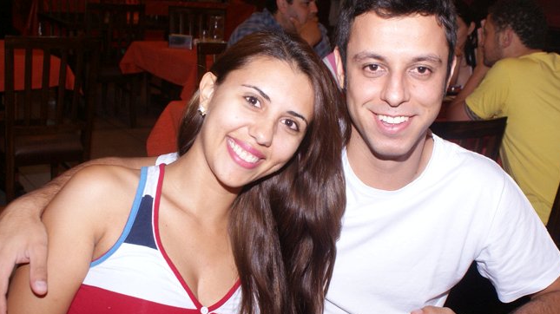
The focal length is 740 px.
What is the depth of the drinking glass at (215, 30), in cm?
460.0
